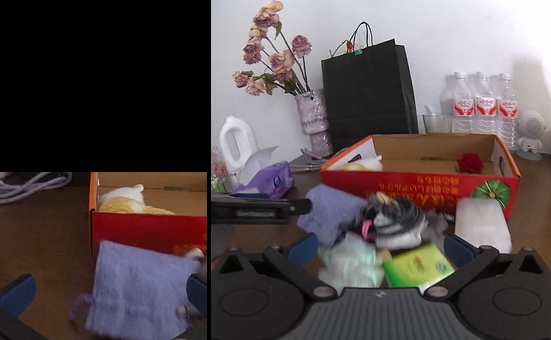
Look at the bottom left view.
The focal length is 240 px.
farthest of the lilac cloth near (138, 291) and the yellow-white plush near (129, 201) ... The yellow-white plush.
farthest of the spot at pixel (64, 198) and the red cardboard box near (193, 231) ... The spot at pixel (64, 198).
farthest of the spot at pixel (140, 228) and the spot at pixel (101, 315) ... The spot at pixel (140, 228).
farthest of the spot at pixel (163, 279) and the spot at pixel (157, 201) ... The spot at pixel (157, 201).
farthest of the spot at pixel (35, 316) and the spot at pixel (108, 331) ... The spot at pixel (35, 316).
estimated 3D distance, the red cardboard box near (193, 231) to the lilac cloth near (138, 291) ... 8.9 centimeters.
